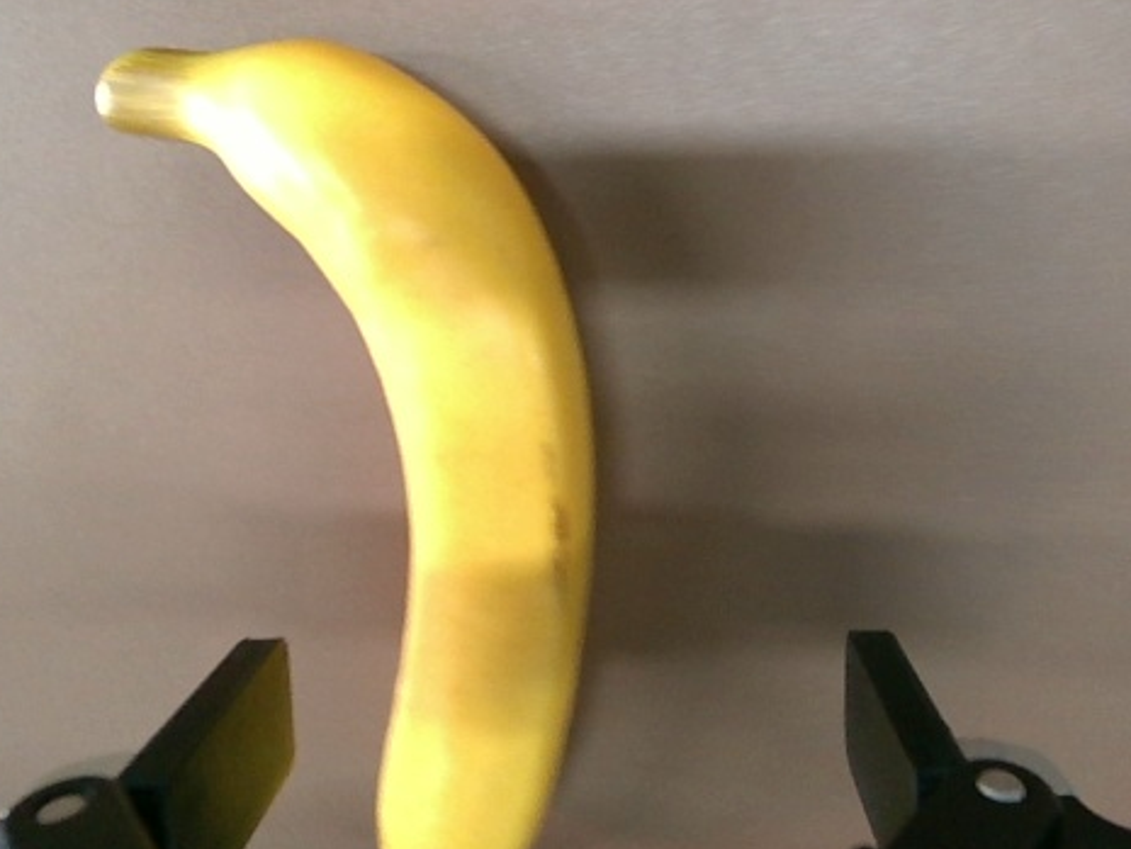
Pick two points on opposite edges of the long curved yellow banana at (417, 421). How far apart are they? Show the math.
Actual size ≈ 15.8 cm
Opposite edges: (273, 41), (555, 783)
Size in the image = √((555 - 273)² + (783 - 41)²) = 794 px
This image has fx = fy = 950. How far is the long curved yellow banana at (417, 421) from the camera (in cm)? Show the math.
Distance from the camera = focal length × actual size / size in the image = 950 × 15.8 / 794 = 18.9 cm
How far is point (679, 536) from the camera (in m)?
0.204
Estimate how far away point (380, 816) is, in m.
0.201
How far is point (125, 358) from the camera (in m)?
0.210
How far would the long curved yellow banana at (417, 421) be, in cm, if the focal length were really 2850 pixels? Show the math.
Distance from the camera = focal length × actual size / size in the image = 2850 × 15.8 / 794 = 56.7 cm
